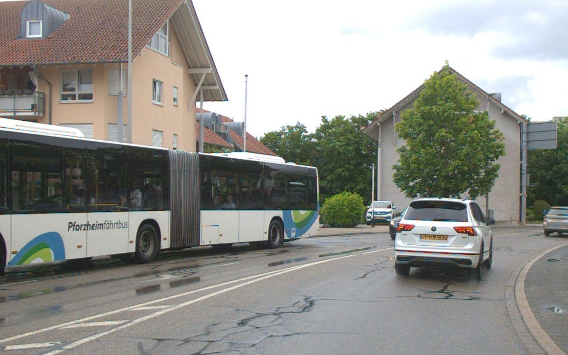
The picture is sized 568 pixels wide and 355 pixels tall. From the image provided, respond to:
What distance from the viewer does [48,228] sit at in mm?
14409

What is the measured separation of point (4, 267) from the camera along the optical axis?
13.4m

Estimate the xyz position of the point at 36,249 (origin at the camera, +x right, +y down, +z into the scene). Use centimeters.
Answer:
(-483, 135, 1410)

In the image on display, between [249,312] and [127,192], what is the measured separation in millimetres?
8689

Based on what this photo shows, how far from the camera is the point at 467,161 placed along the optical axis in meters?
46.5

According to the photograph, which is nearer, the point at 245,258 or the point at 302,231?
the point at 245,258

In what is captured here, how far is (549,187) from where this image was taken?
63135mm

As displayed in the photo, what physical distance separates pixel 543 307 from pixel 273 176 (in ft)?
49.1

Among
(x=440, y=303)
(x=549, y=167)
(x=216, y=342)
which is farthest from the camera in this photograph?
(x=549, y=167)

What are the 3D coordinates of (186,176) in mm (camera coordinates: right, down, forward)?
(-2602, -14, 19261)

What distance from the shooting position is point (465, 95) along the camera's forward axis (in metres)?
49.8

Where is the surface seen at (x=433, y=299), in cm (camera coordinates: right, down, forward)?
(246, 191, 1157)

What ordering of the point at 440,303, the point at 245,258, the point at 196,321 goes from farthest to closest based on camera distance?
the point at 245,258
the point at 440,303
the point at 196,321

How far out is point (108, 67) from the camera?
37.9 metres

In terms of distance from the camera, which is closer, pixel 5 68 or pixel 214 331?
pixel 214 331

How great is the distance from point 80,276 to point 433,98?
37.4 meters

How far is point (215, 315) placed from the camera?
31.6 ft

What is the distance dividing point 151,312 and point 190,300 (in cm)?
135

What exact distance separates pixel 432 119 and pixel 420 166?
11.9 ft

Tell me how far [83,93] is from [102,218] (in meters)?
23.9

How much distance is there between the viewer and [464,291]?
1317 cm

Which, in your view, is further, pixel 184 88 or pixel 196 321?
pixel 184 88

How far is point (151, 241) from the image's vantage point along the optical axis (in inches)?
705
